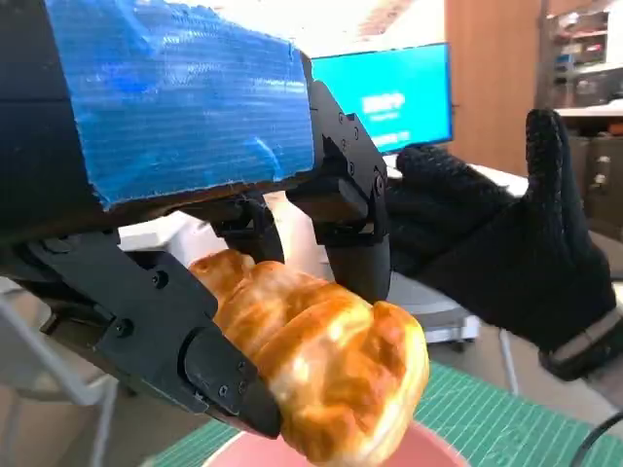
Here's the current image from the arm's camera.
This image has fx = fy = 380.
How far away from the viewer does the surface at (x=211, y=429) sit?
(1) 82.8 centimetres
(2) 42.7 centimetres
(3) 22.0 centimetres
Answer: 2
Camera distance of the surface at (x=417, y=452)?
(1) 6.2 centimetres
(2) 27.6 centimetres
(3) 10.2 centimetres
(4) 16.8 centimetres
Answer: 2
How far apart are the surface at (x=530, y=427) and the surface at (x=106, y=382) in real space, point to point?
(1) 403.6 centimetres
(2) 191.1 centimetres
(3) 42.8 centimetres
(4) 90.5 centimetres
Answer: 4
Straight-line distance, the surface at (x=507, y=442) to the surface at (x=417, y=452)?
(1) 8.5 centimetres
(2) 4.9 centimetres
(3) 14.6 centimetres
(4) 25.2 centimetres
Answer: 3
distance camera the surface at (x=482, y=431)
(1) 125.8 centimetres
(2) 69.0 centimetres
(3) 37.8 centimetres
Answer: 3
depth of the surface at (x=530, y=427)
(1) 37.6 centimetres
(2) 81.4 centimetres
Answer: 1
